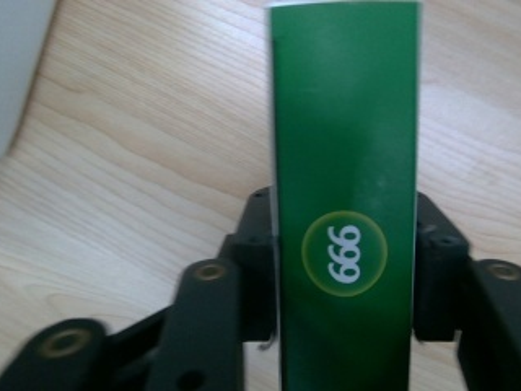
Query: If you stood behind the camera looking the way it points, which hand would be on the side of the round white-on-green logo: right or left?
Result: right
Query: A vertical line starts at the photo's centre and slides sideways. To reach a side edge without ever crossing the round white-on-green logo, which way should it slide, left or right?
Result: left
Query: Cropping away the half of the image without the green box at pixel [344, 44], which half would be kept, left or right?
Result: right
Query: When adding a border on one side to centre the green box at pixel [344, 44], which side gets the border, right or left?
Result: right
